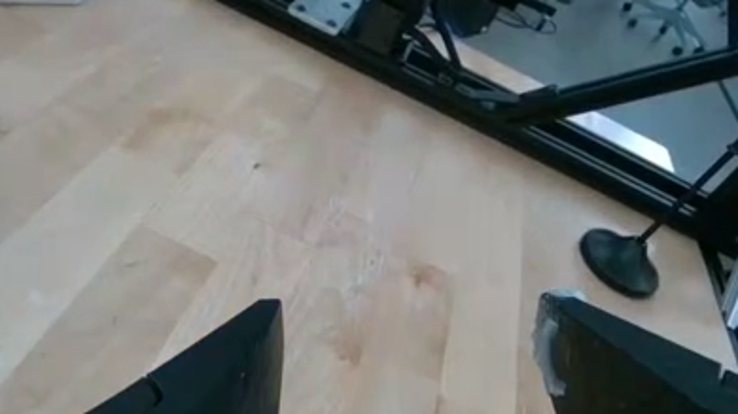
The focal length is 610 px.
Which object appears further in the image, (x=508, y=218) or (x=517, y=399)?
(x=508, y=218)

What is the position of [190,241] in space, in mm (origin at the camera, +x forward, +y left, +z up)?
(342, 101, -19)

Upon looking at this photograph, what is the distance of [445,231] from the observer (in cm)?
44.3

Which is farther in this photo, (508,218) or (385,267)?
(508,218)

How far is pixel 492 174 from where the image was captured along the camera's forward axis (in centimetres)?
52.9

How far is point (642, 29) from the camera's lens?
4.095 meters

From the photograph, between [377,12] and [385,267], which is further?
[377,12]

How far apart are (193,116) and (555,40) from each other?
3.170 m

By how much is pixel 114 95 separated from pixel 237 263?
0.156 metres

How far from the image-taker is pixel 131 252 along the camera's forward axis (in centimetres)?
32.0

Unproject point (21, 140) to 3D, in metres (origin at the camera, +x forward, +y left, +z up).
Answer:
(0.345, 0.200, 0.038)

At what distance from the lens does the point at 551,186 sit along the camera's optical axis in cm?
55.6

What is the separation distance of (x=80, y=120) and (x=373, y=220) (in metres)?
0.199

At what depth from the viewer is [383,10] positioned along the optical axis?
1.790 feet

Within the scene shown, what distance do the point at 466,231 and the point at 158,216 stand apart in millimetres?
221

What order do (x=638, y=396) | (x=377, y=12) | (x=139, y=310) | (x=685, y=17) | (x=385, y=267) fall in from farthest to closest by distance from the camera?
(x=685, y=17)
(x=377, y=12)
(x=385, y=267)
(x=139, y=310)
(x=638, y=396)

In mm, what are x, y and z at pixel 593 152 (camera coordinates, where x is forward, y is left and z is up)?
(604, -218, 53)

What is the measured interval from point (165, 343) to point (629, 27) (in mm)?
4303

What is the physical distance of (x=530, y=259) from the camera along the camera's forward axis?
0.460 metres

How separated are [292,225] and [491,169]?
217mm

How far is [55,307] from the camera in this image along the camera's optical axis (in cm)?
28.0

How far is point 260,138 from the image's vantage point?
434 millimetres

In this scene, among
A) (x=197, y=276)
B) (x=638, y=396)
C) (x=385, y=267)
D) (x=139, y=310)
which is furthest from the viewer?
(x=385, y=267)
